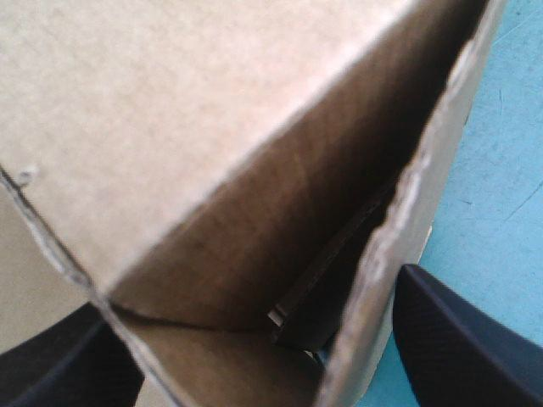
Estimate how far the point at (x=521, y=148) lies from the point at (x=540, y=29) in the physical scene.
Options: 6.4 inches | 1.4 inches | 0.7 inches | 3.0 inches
3.0 inches
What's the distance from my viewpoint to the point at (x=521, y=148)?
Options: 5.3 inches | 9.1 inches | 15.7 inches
9.1 inches
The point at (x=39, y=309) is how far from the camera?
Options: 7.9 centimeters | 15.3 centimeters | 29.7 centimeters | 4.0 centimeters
29.7 centimeters
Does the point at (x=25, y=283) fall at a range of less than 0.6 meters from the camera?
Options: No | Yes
Yes
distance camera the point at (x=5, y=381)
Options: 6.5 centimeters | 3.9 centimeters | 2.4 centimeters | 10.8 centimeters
6.5 centimeters
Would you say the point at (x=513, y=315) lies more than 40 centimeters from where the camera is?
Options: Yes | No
No
